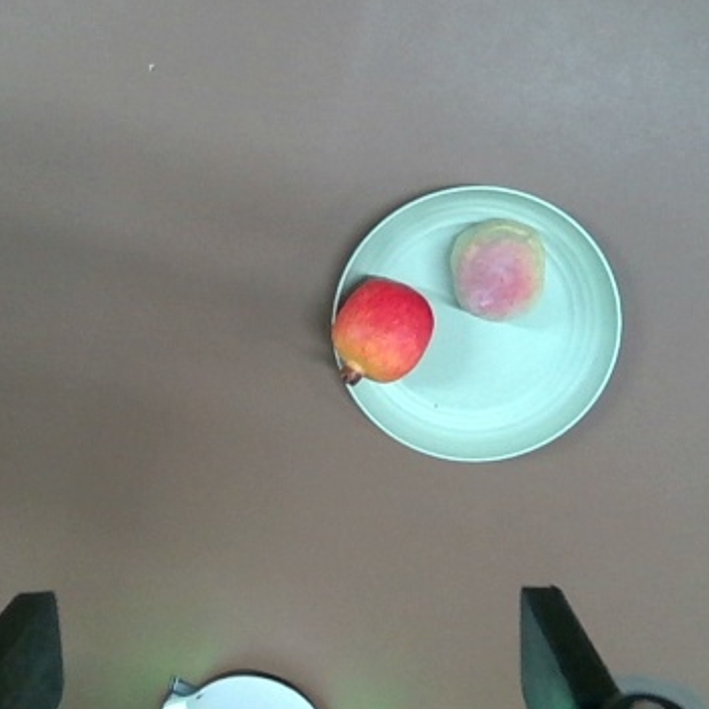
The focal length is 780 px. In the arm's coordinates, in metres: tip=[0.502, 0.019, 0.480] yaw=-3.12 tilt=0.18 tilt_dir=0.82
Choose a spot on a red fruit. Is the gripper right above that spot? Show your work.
Red fruit: at (384, 324)
Going straight down, the gripper lands at: (399, 246)
Error right in the image ≈ -0.007 m
Error up in the image ≈ -0.047 m
Image right, in the arm's axes = (cos(yaw), sin(yaw)) = (cos(-3.12), sin(-3.12)) = (-1.000, -0.022)
Image up, in the arm's axes = (-sin(yaw), cos(yaw)) = (0.022, -1.000)
Move = error right × image right + error up × image up = -0.007 × (-1.000, -0.022) + (-0.047) × (0.022, -1.000) = (0.006, 0.047) m
Target = tip + move = (0.502, 0.019) + (0.006, 0.047) = (0.508, 0.066) m
Distance to move = √(0.006² + 0.047²) = 0.047 m
Lined up (within 0.02 m)? 0.047 ≥ 0.02, so no
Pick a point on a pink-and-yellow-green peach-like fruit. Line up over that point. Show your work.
Pink-and-yellow-green peach-like fruit: at (495, 259)
Going straight down, the gripper lands at: (399, 246)
Error right in the image ≈ 0.072 m
Error up in the image ≈ -0.001 m
Image right, in the arm's axes = (cos(yaw), sin(yaw)) = (cos(-3.12), sin(-3.12)) = (-1.000, -0.022)
Image up, in the arm's axes = (-sin(yaw), cos(yaw)) = (0.022, -1.000)
Move = error right × image right + error up × image up = 0.072 × (-1.000, -0.022) + (-0.001) × (0.022, -1.000) = (-0.072, -0.001) m
Target = tip + move = (0.502, 0.019) + (-0.072, -0.001) = (0.430, 0.018) m
Distance to move = √((-0.072)² + (-0.001)²) = 0.072 m
Already lined up (within 0.02 m)? 0.072 ≥ 0.02, so no
